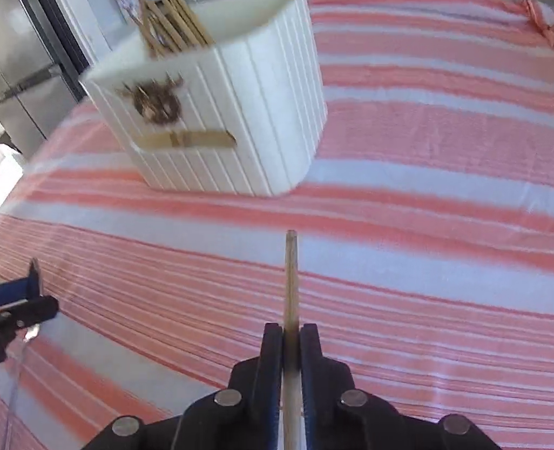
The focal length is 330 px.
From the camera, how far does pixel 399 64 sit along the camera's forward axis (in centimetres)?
32.7

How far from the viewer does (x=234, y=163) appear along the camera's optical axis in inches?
9.01

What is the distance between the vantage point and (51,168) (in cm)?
39.0

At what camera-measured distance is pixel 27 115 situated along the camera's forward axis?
3.302 feet

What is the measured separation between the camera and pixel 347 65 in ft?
1.134

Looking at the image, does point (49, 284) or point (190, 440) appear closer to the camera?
point (190, 440)

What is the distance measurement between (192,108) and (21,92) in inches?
48.39

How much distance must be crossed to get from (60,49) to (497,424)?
1057mm

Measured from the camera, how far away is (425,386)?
14.5cm

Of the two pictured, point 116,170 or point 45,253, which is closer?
point 45,253

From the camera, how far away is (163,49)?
0.258 m

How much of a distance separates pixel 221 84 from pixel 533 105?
0.301m

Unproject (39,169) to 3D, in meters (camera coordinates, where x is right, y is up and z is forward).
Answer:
(-0.364, 0.090, 0.408)

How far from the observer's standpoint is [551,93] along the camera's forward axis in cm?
25.2

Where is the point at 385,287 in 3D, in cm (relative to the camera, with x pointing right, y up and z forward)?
(6.3, -3.6, 18.5)

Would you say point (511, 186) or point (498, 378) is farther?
point (511, 186)

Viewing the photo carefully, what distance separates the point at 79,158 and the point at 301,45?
32.4cm

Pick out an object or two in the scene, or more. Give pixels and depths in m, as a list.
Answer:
- single chopstick (291, 281): 0.135 m
